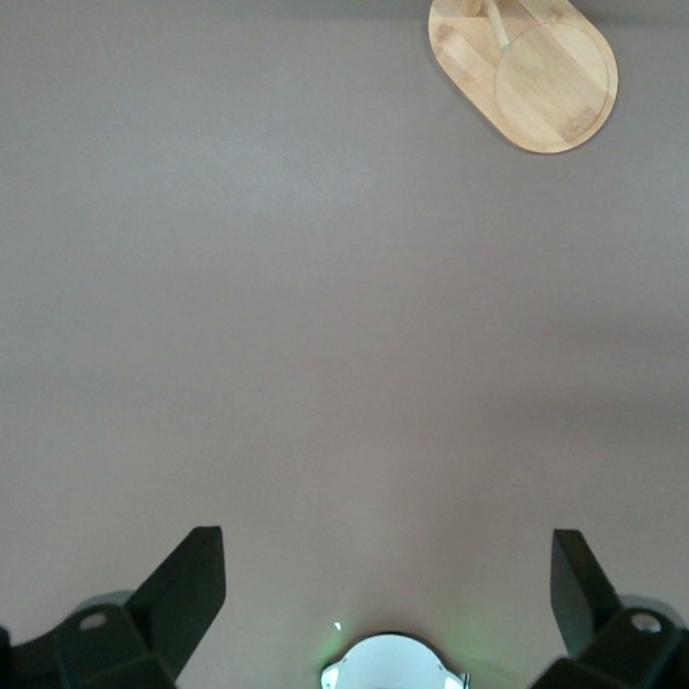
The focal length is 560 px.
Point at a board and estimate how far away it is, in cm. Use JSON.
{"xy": [530, 63], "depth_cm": 57.5}
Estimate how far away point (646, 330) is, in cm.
63.7
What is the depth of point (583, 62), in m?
0.573
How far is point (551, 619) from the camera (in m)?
0.719
